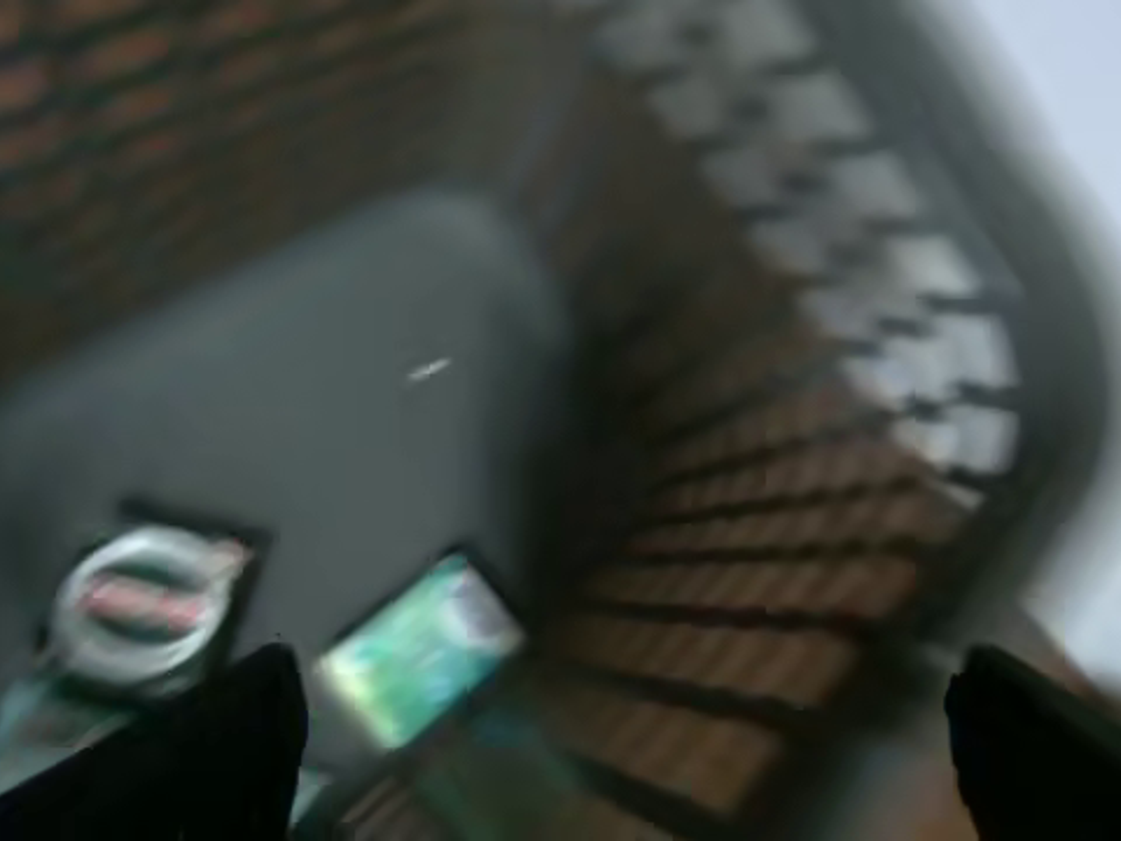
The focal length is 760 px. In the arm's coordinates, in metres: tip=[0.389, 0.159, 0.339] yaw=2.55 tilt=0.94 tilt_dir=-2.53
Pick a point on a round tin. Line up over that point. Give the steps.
Round tin: at (145, 601)
Going straight down, the gripper lands at: (322, 718)
Offset right in the image ≈ -0.081 m
Offset up in the image ≈ 0.045 m
Image right, in the arm's axes = (cos(yaw), sin(yaw)) = (cos(2.55), sin(2.55)) = (-0.830, 0.558)
Image up, in the arm's axes = (-sin(yaw), cos(yaw)) = (-0.558, -0.830)
Move = offset right · image right + offset up · image up = -0.081 · (-0.830, 0.558) + 0.045 · (-0.558, -0.830) = (0.042, -0.083) m
New position = tip + move = (0.389, 0.159) + (0.042, -0.083) = (0.431, 0.076) m
Length of the move = √(0.042² + (-0.083)²) = 0.093 m
Lined up before moving (within 0.02 m)? 0.093 ≥ 0.02, so no
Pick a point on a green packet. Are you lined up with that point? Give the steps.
Green packet: at (423, 648)
Going straight down, the gripper lands at: (322, 718)
Offset right in the image ≈ 0.041 m
Offset up in the image ≈ 0.034 m
Image right, in the arm's axes = (cos(yaw), sin(yaw)) = (cos(2.55), sin(2.55)) = (-0.830, 0.558)
Image up, in the arm's axes = (-sin(yaw), cos(yaw)) = (-0.558, -0.830)
Move = offset right · image right + offset up · image up = 0.041 · (-0.830, 0.558) + 0.034 · (-0.558, -0.830) = (-0.053, -0.005) m
New position = tip + move = (0.389, 0.159) + (-0.053, -0.005) = (0.336, 0.154) m
Length of the move = √((-0.053)² + (-0.005)²) = 0.053 m
Lined up (within 0.02 m)? 0.053 ≥ 0.02, so no
